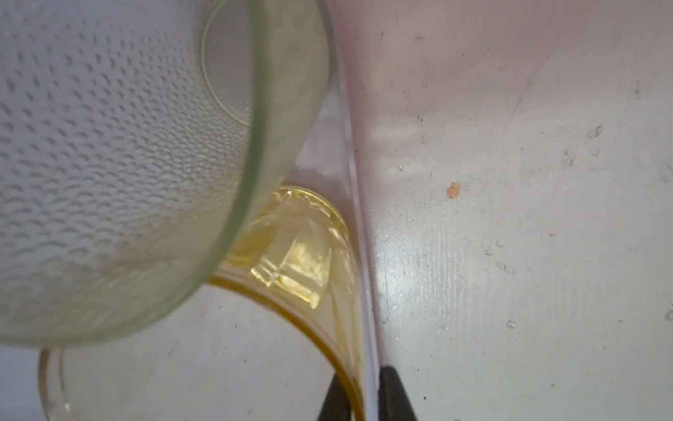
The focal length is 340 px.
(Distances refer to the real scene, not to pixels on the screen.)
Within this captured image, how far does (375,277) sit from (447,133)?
76 mm

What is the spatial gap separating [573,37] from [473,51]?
3.9 cm

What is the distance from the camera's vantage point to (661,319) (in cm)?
16.3

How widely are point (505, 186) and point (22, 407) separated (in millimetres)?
318

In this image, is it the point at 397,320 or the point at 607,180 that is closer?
the point at 607,180

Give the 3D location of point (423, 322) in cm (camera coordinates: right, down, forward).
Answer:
(4.6, 5.5, 18.3)

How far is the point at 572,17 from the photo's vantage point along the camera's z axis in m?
0.12

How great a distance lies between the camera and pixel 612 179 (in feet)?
0.47

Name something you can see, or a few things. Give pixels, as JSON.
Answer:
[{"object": "yellow glass", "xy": [207, 390]}]

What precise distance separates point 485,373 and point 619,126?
13.3cm

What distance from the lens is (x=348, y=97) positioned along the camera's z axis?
0.478 feet

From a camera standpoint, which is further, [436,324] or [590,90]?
[436,324]

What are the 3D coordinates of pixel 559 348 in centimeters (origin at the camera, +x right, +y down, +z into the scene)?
(11.7, 6.8, 17.7)

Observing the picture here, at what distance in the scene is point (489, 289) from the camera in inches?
6.70

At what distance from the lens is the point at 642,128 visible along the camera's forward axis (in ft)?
0.44

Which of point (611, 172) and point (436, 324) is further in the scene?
point (436, 324)

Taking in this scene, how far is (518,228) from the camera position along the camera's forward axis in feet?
0.52

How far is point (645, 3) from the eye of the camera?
12.0 cm
